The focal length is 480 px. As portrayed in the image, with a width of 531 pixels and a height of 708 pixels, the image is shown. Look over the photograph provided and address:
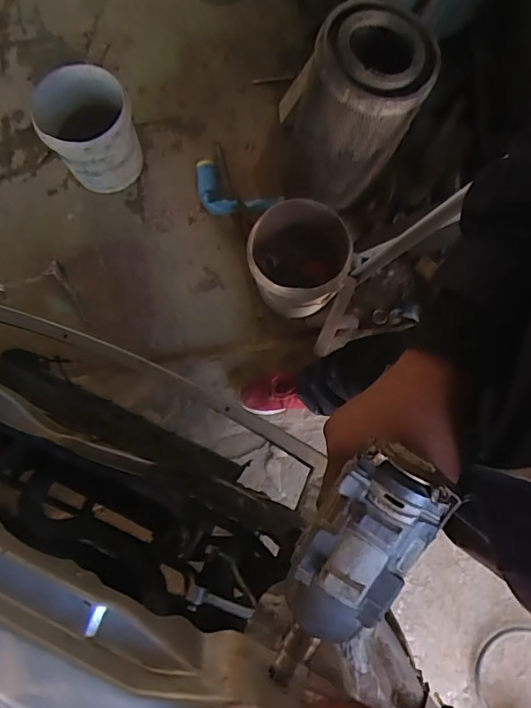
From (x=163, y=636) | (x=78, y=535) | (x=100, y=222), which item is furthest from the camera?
(x=100, y=222)

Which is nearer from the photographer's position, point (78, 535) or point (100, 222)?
point (78, 535)

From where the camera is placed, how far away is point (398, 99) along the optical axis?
1.046 m

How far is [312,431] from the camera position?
1.352 metres

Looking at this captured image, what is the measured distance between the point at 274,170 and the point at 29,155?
0.831 meters

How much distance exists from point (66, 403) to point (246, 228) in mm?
867

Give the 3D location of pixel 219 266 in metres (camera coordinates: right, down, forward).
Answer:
(-0.144, -0.270, 1.481)

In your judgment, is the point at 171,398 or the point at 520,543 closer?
the point at 520,543

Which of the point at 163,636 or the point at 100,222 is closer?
the point at 163,636

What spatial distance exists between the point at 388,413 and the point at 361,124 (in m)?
0.982

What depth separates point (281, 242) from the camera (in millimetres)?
1291

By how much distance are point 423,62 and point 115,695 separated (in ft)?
4.237

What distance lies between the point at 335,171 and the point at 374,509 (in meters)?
1.218

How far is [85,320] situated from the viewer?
1.464 m

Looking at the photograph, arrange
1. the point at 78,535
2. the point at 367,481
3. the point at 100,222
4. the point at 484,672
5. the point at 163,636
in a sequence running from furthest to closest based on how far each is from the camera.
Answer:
the point at 100,222 > the point at 484,672 > the point at 78,535 > the point at 163,636 > the point at 367,481

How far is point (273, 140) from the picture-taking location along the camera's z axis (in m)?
1.566

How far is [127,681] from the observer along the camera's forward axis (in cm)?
29.4

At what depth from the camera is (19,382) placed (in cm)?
81.7

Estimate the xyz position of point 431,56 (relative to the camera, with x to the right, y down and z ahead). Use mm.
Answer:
(394, -704, 1121)

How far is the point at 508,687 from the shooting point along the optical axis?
3.960 ft

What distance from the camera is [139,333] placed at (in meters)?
1.437

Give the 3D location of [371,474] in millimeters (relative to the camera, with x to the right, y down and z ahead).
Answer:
(60, 68, 273)

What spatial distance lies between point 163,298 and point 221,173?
0.459m
